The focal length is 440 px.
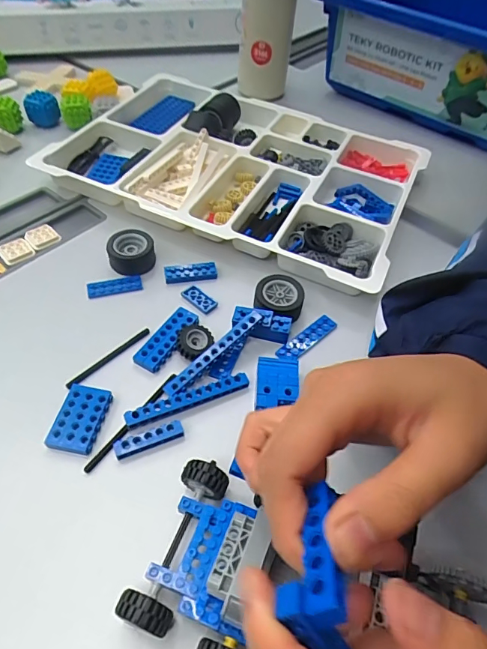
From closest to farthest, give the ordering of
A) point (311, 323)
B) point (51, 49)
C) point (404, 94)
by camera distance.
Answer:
point (311, 323)
point (404, 94)
point (51, 49)

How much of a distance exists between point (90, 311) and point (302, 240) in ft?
0.694

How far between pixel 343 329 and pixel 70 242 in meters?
0.279

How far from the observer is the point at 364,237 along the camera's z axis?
1.445 ft

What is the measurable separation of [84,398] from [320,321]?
20.4 cm

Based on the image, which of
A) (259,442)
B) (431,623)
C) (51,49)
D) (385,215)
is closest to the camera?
(431,623)

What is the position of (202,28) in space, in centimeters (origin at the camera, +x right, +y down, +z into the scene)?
(-6.7, -48.6, 72.4)

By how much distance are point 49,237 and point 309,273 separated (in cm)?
25.9

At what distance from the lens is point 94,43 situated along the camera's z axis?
2.270 ft

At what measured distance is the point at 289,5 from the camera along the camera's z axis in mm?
570

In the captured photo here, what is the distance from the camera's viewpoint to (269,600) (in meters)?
0.127

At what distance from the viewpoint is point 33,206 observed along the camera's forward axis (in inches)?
18.65

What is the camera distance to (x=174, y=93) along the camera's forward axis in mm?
614

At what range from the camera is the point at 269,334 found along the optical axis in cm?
37.2

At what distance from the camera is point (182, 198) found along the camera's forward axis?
0.474 m

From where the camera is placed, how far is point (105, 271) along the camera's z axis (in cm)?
41.7

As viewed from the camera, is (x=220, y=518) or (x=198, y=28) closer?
(x=220, y=518)

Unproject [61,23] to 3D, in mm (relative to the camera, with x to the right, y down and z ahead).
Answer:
(-280, -462, 678)

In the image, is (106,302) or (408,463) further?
(106,302)

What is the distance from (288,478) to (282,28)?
0.621 m

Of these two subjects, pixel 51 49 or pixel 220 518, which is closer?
pixel 220 518

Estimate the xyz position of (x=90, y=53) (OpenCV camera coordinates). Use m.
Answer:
(-0.232, -0.410, 0.669)

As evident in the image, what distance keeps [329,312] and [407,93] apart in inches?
15.15
